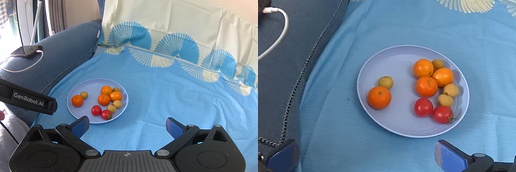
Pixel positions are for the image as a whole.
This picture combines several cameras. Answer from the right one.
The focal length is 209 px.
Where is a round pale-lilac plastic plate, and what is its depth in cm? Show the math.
Position in the image: (391, 122)
Endpoints: (357, 78), (468, 104)
Apparent span = √((468 - 357)² + (104 - 78)²) = 114 px
True span ≈ 19.1 cm
Distance = focal length × true span / apparent span = 209 × 19.1 / 114 = 35.0 cm
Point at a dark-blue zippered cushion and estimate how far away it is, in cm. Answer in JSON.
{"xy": [262, 77], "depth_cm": 24.4}
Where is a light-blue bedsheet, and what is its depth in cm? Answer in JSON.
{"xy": [500, 61], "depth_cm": 39.5}
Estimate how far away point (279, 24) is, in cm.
26.9
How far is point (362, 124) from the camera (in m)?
0.325
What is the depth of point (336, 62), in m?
0.404
